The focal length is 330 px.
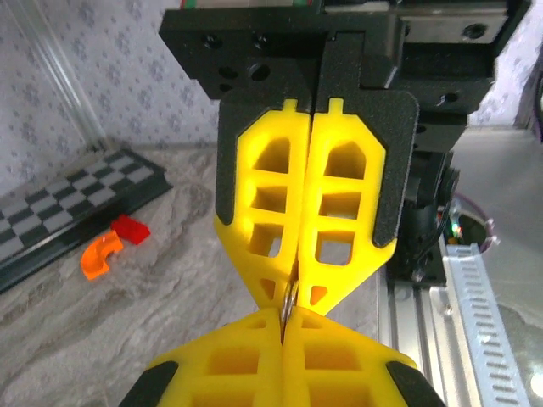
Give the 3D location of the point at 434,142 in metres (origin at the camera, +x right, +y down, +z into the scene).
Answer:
(0.063, -0.025, 0.131)

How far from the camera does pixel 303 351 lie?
69 mm

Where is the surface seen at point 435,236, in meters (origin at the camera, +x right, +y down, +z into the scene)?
(0.203, 0.042, 0.419)

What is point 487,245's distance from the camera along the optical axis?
43.8 centimetres

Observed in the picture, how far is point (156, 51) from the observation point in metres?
0.724

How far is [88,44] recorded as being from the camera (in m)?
0.745

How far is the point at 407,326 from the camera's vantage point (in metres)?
0.370

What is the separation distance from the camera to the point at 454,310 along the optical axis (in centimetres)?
37.5

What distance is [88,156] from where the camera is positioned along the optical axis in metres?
0.865

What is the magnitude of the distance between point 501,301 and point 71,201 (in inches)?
26.50

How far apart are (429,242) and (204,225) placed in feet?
1.123

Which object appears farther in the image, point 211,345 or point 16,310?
point 16,310

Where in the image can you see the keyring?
[288, 302]

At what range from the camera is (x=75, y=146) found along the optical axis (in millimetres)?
857

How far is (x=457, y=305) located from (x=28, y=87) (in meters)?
0.921

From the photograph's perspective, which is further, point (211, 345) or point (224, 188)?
point (224, 188)

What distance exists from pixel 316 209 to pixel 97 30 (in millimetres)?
839

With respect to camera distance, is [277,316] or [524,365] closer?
[277,316]
